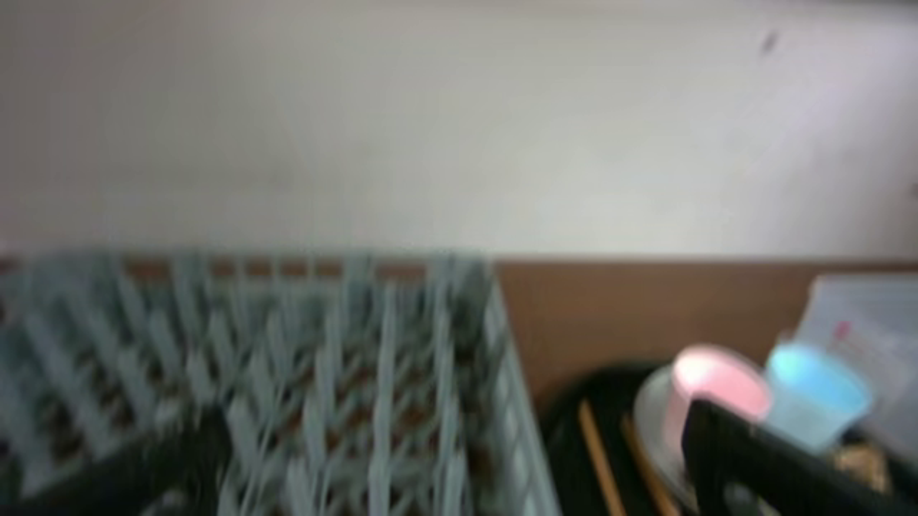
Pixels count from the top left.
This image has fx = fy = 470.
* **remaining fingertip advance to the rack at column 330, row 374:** 27.4 cm.
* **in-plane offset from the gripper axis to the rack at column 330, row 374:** Left: 12.1 cm, down: 21.9 cm.
